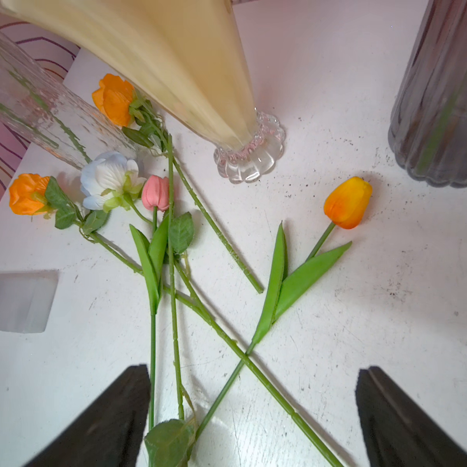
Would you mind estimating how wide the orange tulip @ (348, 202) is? About 3.3 cm.
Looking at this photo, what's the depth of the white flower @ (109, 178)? Roughly 33.5 cm.
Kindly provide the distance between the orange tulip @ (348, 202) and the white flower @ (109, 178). Roughly 29.3 cm.
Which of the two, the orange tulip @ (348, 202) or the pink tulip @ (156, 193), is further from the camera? The pink tulip lies farther out.
